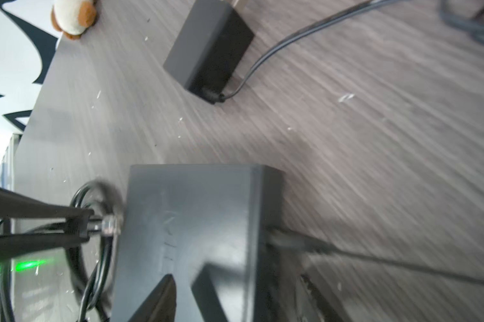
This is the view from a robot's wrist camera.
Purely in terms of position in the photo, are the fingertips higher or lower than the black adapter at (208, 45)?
The fingertips are lower in the photo.
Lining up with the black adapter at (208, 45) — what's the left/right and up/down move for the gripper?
14 millimeters to the left and 89 millimeters up to line up with the black adapter at (208, 45).
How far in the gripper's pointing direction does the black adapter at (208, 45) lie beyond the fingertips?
73 millimeters ahead.
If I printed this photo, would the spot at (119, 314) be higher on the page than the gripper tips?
No.
